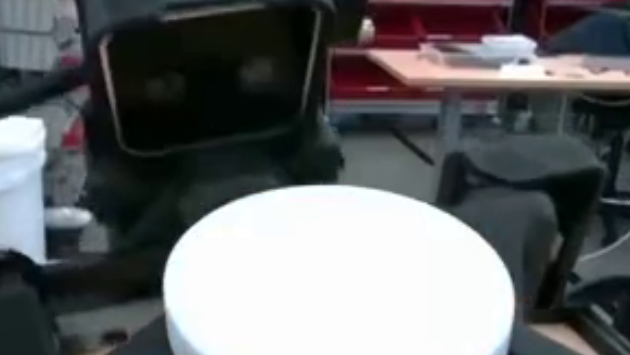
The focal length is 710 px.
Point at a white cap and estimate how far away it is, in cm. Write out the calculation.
Pixel: (343, 290)
Endpoints: (166, 313), (513, 313)
Size in pixels = 513 - 166 = 347 px
Physical size ≈ 4.3 cm
Depth = focal length * physical size / size in pixels = 710 * 4.3 / 347 = 8.8 cm
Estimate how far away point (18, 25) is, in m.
2.431
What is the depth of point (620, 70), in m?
2.676
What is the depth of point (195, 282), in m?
0.092
